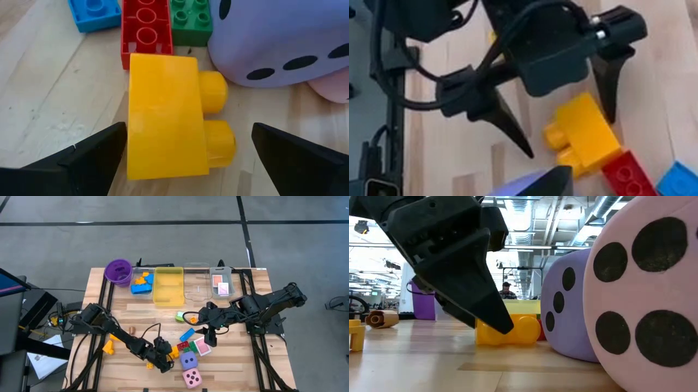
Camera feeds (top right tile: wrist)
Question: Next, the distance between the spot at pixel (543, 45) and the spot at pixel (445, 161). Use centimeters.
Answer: 20.4

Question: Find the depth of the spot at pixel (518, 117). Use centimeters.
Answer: 44.8

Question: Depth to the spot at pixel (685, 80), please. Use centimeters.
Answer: 39.8

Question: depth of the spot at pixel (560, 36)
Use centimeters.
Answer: 30.7

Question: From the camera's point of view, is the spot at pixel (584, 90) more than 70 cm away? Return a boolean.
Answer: False

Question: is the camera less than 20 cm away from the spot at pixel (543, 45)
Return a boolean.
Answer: False

